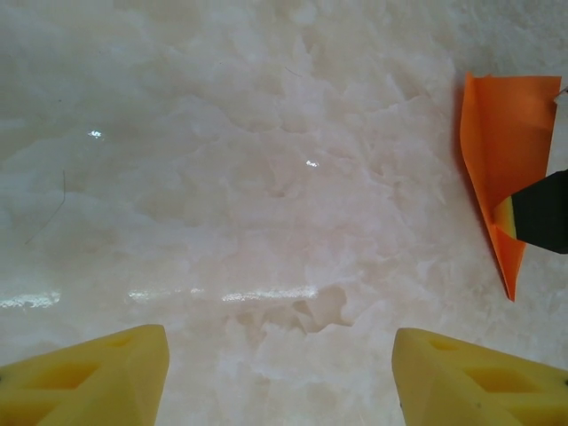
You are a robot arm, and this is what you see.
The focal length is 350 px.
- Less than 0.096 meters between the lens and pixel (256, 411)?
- No
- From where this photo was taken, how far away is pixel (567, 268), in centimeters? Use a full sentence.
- Relative to the camera, pixel (567, 268) sits at a depth of 36.3 centimeters.
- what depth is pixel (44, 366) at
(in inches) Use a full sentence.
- In camera coordinates, pixel (44, 366) has a depth of 2.7 inches.
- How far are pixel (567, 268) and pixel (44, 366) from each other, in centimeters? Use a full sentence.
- The straight-line distance between pixel (567, 268) and pixel (44, 366) is 45.9 centimeters.
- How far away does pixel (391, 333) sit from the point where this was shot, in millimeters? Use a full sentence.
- In camera coordinates, pixel (391, 333) has a depth of 242 millimeters.
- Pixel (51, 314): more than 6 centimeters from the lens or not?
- Yes
